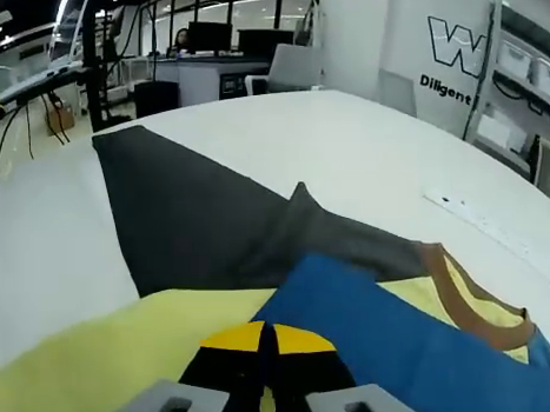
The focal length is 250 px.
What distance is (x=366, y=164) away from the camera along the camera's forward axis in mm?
307

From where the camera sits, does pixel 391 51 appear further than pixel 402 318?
Yes

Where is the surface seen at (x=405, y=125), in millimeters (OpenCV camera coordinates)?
(345, -213, 567)

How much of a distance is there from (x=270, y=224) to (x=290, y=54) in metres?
2.086

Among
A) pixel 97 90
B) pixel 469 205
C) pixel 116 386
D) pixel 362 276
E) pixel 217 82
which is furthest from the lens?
pixel 217 82

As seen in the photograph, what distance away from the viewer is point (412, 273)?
0.490 ft

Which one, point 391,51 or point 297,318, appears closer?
point 297,318

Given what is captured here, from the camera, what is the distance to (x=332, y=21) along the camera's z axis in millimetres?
1792

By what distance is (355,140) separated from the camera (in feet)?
1.255

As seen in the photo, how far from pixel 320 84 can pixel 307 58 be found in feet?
0.843

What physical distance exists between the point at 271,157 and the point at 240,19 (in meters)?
3.959

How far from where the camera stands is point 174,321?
4.23 inches

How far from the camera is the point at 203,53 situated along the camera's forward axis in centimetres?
217.6

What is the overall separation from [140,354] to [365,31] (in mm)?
2410

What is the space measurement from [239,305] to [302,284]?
3.7 centimetres

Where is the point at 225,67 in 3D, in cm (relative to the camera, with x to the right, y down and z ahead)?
(-36.0, -105.1, 164.7)

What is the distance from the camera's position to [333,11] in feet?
5.681

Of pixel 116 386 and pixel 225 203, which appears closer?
pixel 116 386

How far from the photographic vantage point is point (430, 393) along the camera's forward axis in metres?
0.081

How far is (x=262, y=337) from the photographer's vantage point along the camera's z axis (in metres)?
0.093

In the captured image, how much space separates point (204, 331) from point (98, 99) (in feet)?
2.089

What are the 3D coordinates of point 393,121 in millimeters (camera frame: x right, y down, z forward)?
(310, -219, 569)

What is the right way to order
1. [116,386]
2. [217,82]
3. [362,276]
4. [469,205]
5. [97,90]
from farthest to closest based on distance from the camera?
[217,82] → [97,90] → [469,205] → [362,276] → [116,386]
